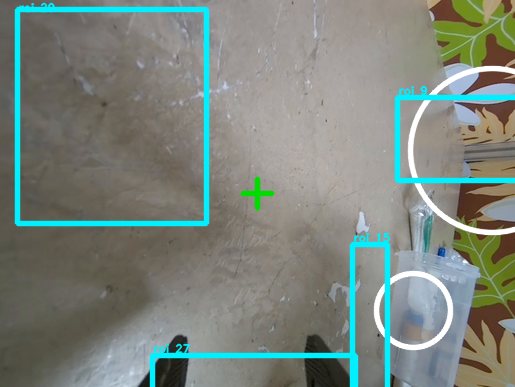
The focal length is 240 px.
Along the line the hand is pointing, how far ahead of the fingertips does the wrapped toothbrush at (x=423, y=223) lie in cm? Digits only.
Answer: 23.1
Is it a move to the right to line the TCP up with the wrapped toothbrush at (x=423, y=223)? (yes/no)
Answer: yes
